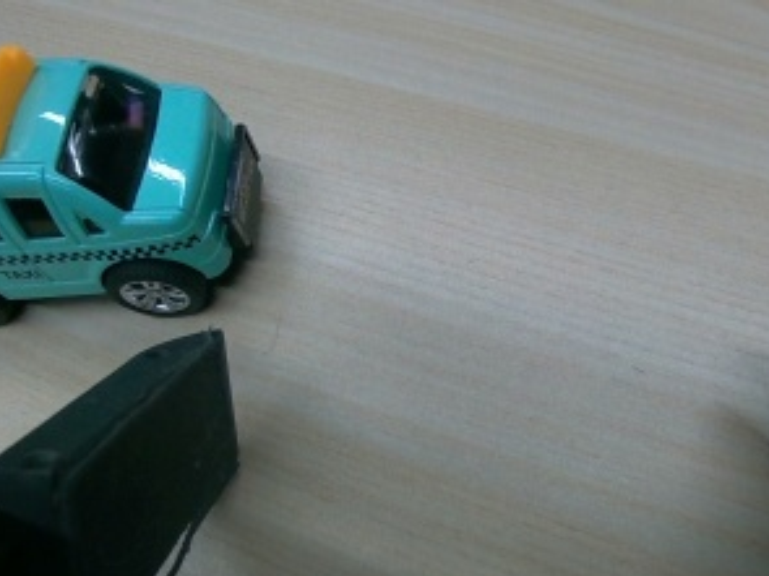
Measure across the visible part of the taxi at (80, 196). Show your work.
True span ~ 4.0 cm
Edges: (80, 58), (80, 295)
Span in pixels = 295 - 58 = 237 px
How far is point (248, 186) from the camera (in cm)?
10.8
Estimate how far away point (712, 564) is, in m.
0.088
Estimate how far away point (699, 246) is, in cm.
11.6
